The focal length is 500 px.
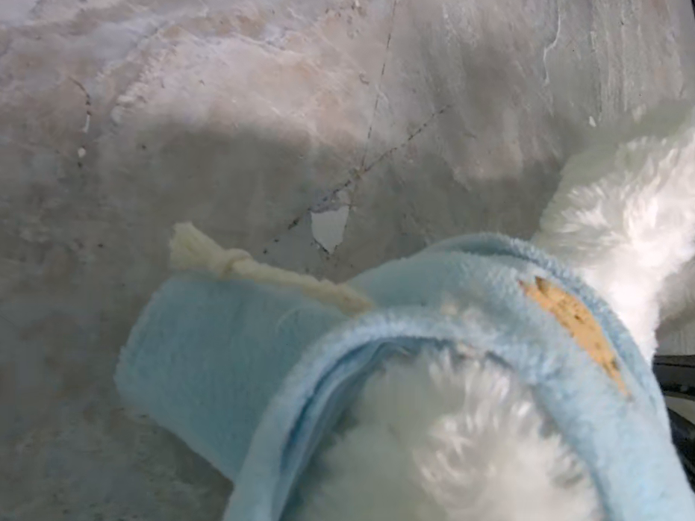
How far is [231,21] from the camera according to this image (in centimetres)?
19.7

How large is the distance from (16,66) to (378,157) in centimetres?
12.0

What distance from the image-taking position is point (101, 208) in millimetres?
159

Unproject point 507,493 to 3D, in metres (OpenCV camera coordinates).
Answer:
(0.027, 0.037, 0.079)

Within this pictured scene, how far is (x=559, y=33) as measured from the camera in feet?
1.124

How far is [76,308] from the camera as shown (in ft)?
0.489

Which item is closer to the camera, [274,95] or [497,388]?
[497,388]

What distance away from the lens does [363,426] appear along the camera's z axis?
8.7 centimetres

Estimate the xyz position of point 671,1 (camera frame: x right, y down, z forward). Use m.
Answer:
(0.344, -0.255, 0.507)

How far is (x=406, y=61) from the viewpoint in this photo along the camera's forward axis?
0.805 ft

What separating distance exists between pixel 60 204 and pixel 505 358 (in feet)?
0.419

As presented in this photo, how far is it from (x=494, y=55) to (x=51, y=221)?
0.237 m

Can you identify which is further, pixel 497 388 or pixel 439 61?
pixel 439 61

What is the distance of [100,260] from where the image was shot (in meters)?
0.155

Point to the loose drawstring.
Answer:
(263,272)

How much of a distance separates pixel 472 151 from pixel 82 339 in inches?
7.47

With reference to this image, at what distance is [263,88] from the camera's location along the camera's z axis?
19.8 cm

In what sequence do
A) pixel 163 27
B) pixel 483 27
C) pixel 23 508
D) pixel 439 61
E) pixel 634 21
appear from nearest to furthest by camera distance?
pixel 23 508, pixel 163 27, pixel 439 61, pixel 483 27, pixel 634 21
